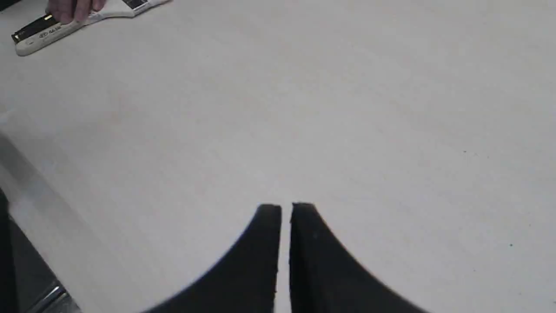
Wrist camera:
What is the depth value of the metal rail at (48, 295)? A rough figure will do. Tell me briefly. The depth is 37 centimeters.
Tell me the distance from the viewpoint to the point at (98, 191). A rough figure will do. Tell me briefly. I'd estimate 42 centimeters.
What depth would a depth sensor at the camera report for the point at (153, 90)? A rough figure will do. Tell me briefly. Estimated at 51 centimeters.
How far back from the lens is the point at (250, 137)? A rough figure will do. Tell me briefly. 45 centimeters or so.
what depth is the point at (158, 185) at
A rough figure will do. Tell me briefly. That's 42 centimeters.
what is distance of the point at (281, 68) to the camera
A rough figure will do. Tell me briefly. Looks like 52 centimeters.
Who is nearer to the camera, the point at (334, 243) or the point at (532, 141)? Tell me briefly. The point at (334, 243) is nearer the lens.
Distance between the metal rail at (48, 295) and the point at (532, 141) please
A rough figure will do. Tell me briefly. Close to 52 centimeters.
